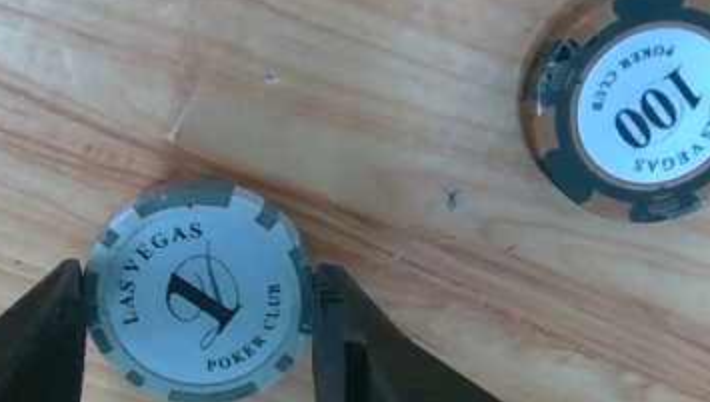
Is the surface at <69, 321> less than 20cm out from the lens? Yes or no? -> yes
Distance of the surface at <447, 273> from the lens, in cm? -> The distance between the lens and the surface at <447, 273> is 16.0cm.
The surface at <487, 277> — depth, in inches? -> From the lens, the surface at <487, 277> is about 6.3in away.
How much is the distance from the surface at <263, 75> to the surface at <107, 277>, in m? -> The distance separating the surface at <263, 75> and the surface at <107, 277> is roughly 0.043m.
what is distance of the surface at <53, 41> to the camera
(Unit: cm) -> The camera sees the surface at <53, 41> at a depth of 13.8cm.
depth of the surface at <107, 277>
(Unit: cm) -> The surface at <107, 277> is at a depth of 13.8cm.
